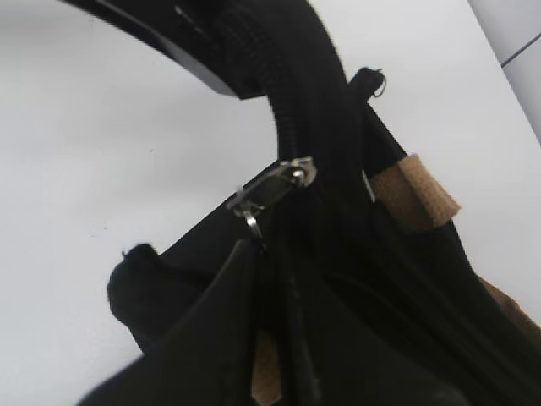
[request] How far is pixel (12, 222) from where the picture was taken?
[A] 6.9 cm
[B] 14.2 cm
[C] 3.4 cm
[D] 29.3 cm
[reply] [D]
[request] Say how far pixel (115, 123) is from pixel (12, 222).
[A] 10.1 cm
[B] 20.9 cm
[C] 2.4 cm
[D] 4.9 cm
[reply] [A]
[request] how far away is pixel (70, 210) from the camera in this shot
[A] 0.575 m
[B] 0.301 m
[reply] [B]
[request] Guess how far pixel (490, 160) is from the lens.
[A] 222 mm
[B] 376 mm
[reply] [B]
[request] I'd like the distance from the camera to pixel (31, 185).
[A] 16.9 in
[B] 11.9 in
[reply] [B]
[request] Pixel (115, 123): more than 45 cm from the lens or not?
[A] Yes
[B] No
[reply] [B]
